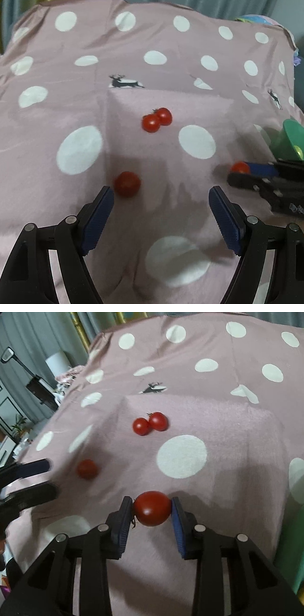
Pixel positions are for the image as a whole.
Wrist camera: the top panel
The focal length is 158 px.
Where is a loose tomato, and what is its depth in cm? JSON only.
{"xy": [127, 184], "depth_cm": 16.4}
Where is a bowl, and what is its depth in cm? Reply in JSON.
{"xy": [297, 141], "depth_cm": 29.4}
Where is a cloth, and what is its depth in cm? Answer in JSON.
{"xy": [138, 74], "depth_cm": 35.1}
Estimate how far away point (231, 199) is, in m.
0.20
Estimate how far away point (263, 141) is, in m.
0.25
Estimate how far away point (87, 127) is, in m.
0.19
